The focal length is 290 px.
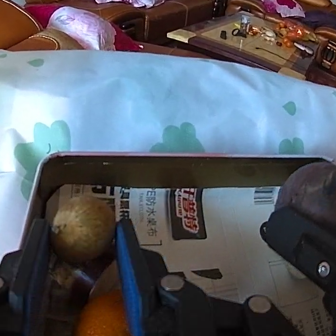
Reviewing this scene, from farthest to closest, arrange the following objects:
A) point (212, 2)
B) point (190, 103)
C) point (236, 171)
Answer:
point (212, 2) → point (190, 103) → point (236, 171)

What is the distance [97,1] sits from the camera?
1830mm

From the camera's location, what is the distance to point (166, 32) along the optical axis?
2.263 meters

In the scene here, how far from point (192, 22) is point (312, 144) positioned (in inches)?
108.85

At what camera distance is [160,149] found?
205 millimetres

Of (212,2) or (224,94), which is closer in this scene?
(224,94)

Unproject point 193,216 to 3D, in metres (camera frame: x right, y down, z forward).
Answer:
(0.018, 0.031, 0.189)

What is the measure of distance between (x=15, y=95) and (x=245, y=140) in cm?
17.7

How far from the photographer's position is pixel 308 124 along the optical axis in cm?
22.4

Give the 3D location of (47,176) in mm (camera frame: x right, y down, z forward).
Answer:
(-66, 5, 152)

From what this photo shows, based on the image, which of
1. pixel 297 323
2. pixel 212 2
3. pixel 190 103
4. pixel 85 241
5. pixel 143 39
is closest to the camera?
pixel 85 241

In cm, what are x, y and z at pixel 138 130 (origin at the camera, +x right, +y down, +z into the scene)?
(-2.0, -2.6, 20.3)

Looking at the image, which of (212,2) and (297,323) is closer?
(297,323)

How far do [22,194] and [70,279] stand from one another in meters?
0.076

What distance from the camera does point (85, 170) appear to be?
166 millimetres

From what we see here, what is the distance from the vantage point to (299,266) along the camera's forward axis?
0.102 m

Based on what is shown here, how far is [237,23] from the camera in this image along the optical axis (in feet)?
6.128

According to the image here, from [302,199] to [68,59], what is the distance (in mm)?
196

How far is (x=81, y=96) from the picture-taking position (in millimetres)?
196

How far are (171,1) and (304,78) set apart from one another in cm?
177.6

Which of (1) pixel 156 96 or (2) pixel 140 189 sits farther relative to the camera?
(1) pixel 156 96

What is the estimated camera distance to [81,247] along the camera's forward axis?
10.6 cm

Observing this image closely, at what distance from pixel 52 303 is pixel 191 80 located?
0.179 metres
